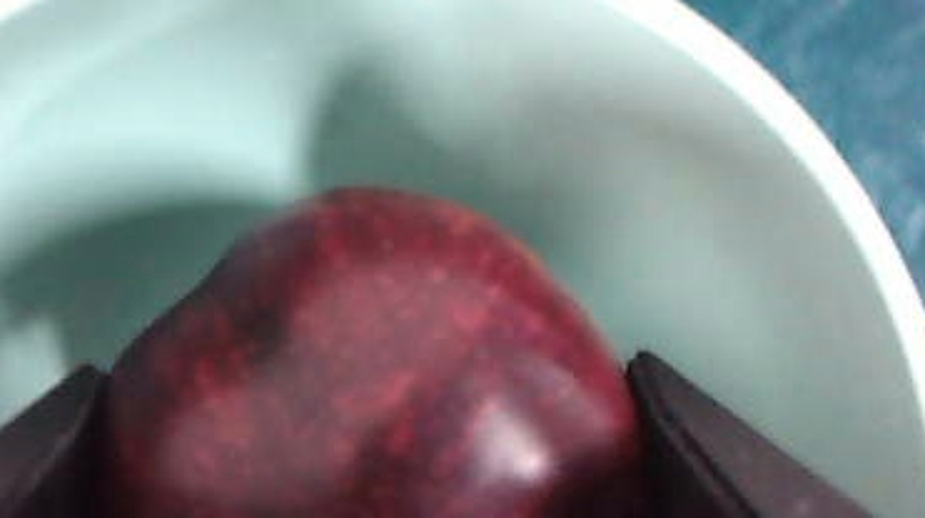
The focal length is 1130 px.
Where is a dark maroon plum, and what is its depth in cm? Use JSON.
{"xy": [372, 444], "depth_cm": 9.7}
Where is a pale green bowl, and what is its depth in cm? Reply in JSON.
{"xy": [41, 168], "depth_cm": 13.5}
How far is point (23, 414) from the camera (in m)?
0.11
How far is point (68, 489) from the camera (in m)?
0.10
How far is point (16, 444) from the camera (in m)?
0.10
